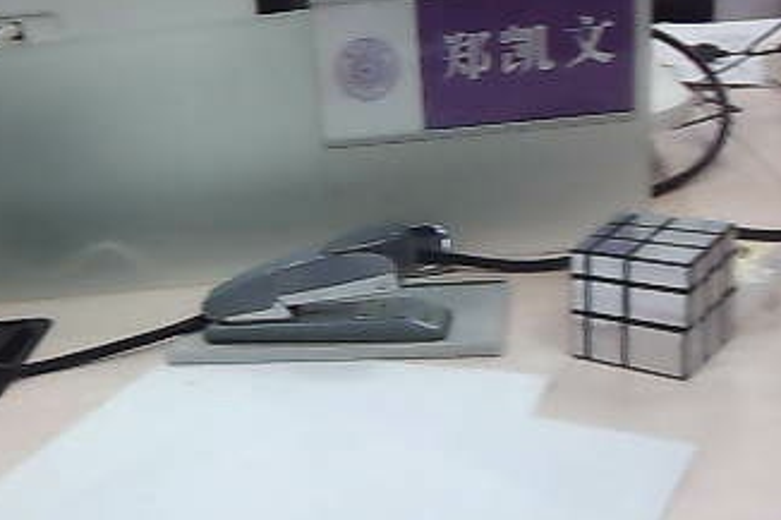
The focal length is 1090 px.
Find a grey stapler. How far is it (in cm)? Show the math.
Location: (334, 291)
Edges: (326, 243), (327, 342)
Size in the image = sqrt((327 - 326)^2 + (342 - 243)^2) = 99 px
Physical size ≈ 5.3 cm
Depth = focal length * physical size / size in the image = 1090 * 5.3 / 99 = 58.4 cm
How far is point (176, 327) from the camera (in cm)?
61.9
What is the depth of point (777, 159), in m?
0.77
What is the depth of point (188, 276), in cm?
70.5
